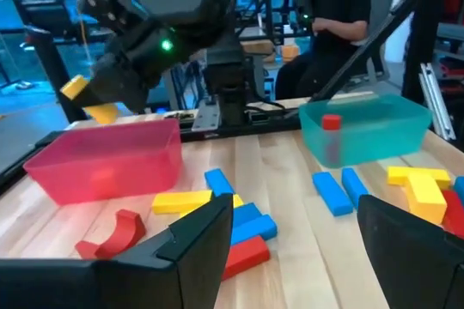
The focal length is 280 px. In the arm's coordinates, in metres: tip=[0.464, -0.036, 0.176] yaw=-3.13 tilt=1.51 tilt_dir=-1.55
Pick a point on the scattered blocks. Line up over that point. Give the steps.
Scattered blocks: pixel (331, 192)
Spot straight below the gripper: below the picture
Error right in the picture ≈ 0.051 m
Error up in the picture ≈ 0.211 m
Picture right, in the arm's axes = (cos(yaw), sin(yaw)) = (cos(-3.13), sin(-3.13)) = (-1.000, -0.012)
Picture up, in the arm's axes = (-sin(yaw), cos(yaw)) = (0.012, -1.000)
Move = error right · picture right + error up · picture up = 0.051 · (-1.000, -0.012) + 0.211 · (0.012, -1.000) = (-0.048, -0.212) m
Target = tip + move = (0.464, -0.036) + (-0.048, -0.212) = (0.416, -0.248) m
Distance to move = √((-0.048)² + (-0.212)²) = 0.217 m
Lined up already (within 0.02 m)? 0.217 ≥ 0.02, so no
